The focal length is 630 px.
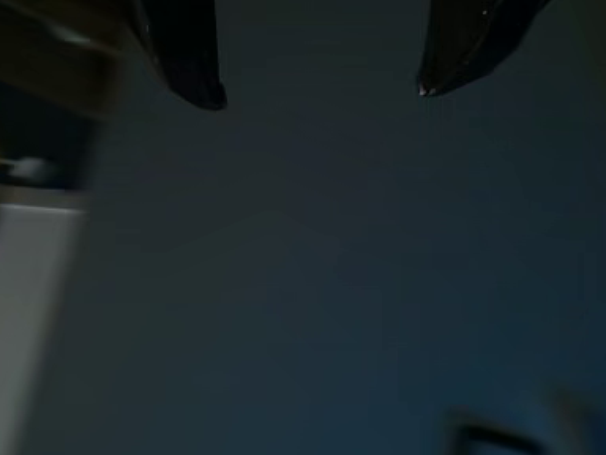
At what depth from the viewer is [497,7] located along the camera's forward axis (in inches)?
3.21

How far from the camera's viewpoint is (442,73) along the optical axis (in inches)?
4.09

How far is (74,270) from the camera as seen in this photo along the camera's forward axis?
0.38m

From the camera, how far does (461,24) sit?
9.3cm

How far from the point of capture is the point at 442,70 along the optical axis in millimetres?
104
